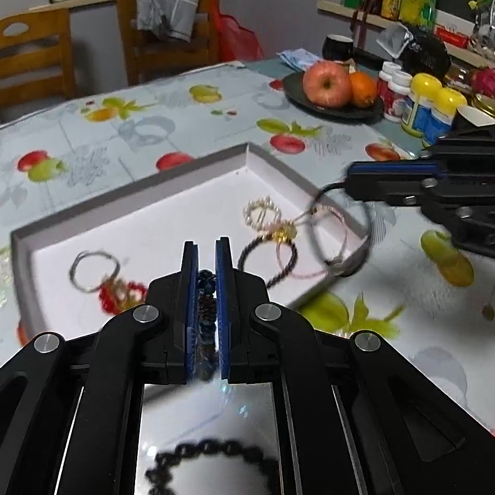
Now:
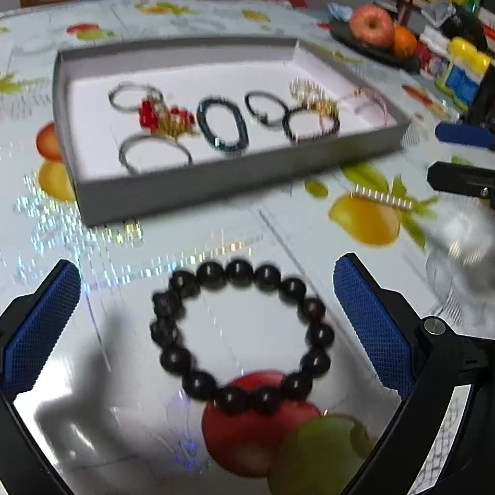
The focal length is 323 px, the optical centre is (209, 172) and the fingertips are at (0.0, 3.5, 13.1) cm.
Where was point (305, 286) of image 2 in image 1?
[262, 452]
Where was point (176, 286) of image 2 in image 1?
[161, 464]
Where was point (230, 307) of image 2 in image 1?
[203, 472]
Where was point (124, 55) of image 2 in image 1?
[76, 218]
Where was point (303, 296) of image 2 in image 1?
[262, 458]
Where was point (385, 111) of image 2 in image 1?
[344, 224]
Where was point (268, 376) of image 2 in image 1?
out of view
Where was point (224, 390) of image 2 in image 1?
out of view
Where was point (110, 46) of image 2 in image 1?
[60, 212]
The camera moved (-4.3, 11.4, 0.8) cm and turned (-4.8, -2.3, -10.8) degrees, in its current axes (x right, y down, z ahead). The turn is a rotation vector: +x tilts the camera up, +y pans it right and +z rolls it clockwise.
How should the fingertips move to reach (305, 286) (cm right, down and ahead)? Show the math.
Match in image 1: (262, 452)
Lens distortion: too large to triangulate
Depth by eye ≈ 15.4 cm
Right of the camera ≈ 5.0 cm
Down from the camera ≈ 5.9 cm
From the fingertips = (right, down, depth) - fingertips = (5.0, 5.9, 15.4) - (0.0, 3.5, 13.1) = (5.0, 2.4, 2.3) cm
Between the fingers? no
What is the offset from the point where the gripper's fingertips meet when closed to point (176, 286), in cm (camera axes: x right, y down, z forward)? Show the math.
Match in image 1: (161, 464)
Lens distortion: too large to triangulate
Depth by eye ≈ 14.9 cm
Right of the camera ≈ -1.6 cm
Down from the camera ≈ 5.5 cm
From the fingertips = (right, down, depth) - fingertips = (-1.6, 5.5, 14.9) - (0.0, 3.5, 13.1) = (-1.6, 2.0, 1.8) cm
Between the fingers? no
